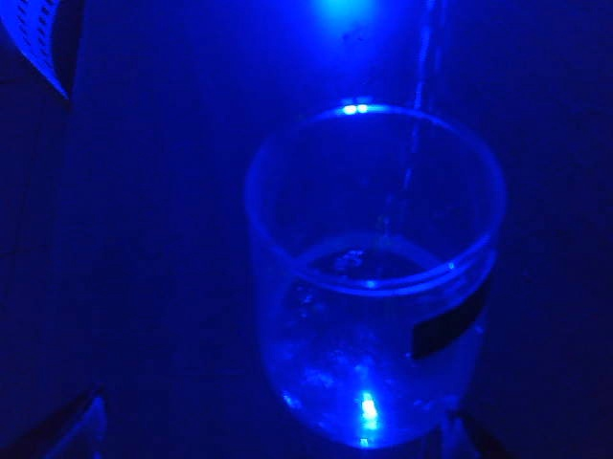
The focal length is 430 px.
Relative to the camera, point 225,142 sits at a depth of 0.47 metres.
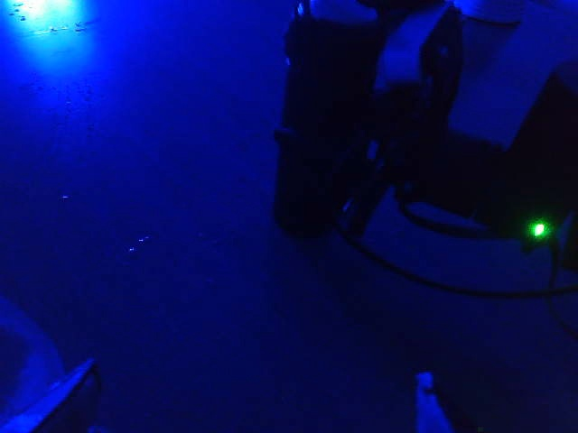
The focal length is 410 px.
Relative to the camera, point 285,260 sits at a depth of 0.39 metres.
